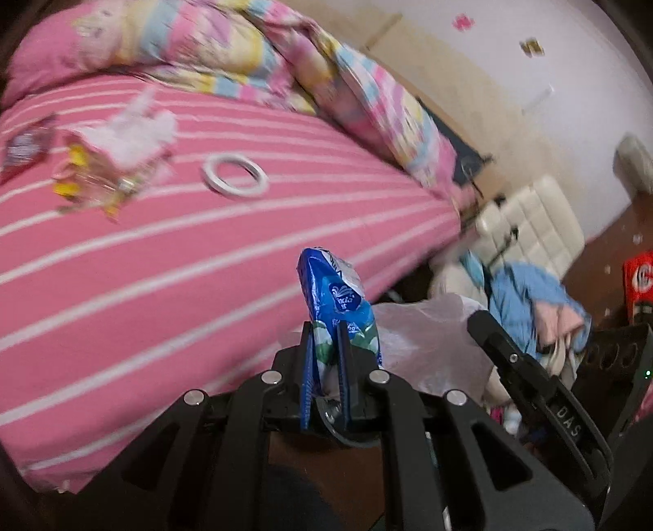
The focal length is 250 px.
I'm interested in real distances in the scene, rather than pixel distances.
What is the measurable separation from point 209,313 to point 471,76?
189.1cm

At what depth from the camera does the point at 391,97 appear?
0.742 m

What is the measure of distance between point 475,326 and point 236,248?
261 mm

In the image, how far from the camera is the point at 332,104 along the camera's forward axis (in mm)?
674

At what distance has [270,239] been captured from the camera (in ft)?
1.079

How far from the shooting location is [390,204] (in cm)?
62.8

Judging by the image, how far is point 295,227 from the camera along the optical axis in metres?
0.369

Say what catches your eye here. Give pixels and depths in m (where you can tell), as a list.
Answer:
- red wrapper [21, 151]
- yellow-and-clear wrapper [90, 188]
- cream padded chair [531, 229]: 0.828 m
- blue snack wrapper [335, 294]: 0.118 m
- pink striped bed [163, 286]: 0.215 m
- white glove [135, 135]: 0.224 m

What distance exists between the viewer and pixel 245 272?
28.5cm

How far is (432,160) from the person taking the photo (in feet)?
2.959

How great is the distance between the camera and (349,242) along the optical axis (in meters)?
0.432

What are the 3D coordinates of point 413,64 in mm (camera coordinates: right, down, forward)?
(636, -1442, 1279)

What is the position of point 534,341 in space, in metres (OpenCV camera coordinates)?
(0.763, 0.271, 0.643)

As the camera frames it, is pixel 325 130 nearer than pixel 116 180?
No

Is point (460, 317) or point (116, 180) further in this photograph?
point (116, 180)

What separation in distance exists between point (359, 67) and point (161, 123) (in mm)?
594

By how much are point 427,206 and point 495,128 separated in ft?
3.317

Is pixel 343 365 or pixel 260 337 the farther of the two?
pixel 260 337
